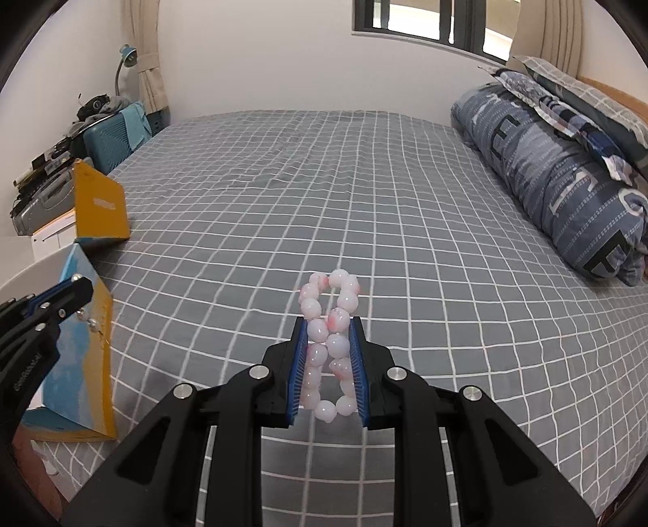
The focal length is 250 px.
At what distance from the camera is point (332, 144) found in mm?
759

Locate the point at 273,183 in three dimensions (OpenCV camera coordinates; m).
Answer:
(-0.137, -0.195, 0.568)

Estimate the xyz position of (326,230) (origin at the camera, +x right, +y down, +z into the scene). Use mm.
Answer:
(-7, -59, 432)

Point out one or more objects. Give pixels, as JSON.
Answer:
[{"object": "pink bead bracelet", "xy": [330, 320]}]

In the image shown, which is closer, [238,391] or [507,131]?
[238,391]

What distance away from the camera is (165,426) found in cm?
4.7

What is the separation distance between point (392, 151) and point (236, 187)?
0.497 m

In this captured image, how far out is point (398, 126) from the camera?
84.6 cm

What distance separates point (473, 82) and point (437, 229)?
2.892 ft

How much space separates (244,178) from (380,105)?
72.2 cm

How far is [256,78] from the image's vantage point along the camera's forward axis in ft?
2.824

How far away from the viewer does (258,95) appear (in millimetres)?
923

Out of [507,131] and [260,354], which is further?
[507,131]

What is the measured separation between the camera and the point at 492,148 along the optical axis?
61.6 cm

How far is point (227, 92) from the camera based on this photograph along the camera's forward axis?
906 mm

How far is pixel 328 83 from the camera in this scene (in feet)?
2.852

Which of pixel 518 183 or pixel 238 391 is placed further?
pixel 518 183

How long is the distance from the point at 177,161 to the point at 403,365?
90.0cm
